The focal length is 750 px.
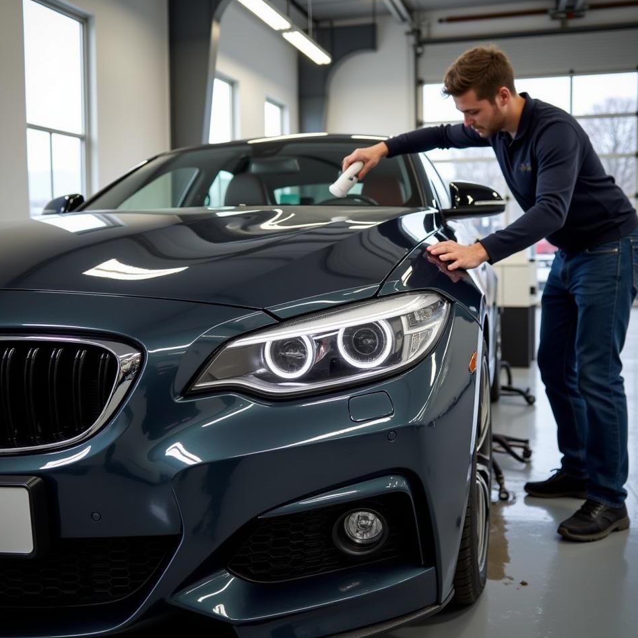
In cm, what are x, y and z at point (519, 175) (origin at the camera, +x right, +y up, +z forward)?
(55, 39, 205)

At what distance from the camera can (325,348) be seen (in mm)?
1092

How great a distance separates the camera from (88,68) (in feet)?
24.8

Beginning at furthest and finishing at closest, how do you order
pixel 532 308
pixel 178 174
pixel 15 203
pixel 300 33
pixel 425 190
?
pixel 300 33 → pixel 15 203 → pixel 532 308 → pixel 178 174 → pixel 425 190

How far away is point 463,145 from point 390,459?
1.52m

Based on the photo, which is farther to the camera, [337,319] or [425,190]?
[425,190]

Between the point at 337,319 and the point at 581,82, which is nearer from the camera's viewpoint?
the point at 337,319

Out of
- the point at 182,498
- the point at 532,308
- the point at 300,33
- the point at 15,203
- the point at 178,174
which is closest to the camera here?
the point at 182,498

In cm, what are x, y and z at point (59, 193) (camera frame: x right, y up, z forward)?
(-252, 122, 732)

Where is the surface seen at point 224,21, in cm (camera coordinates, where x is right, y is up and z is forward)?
(-128, 406, 1020)

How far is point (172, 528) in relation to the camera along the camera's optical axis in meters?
0.99

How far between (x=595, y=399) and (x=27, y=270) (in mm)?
1537

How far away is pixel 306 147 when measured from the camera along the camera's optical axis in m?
2.38

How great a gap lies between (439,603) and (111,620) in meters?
0.47

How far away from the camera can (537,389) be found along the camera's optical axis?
4.42 m

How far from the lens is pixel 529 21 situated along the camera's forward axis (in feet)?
39.7

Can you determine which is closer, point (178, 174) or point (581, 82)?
point (178, 174)

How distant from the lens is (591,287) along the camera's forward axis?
2054mm

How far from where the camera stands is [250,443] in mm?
995

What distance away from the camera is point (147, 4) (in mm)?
8413

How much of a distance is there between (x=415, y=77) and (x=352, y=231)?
12.0 m

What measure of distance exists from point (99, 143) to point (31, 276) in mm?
6919

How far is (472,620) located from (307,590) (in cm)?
61
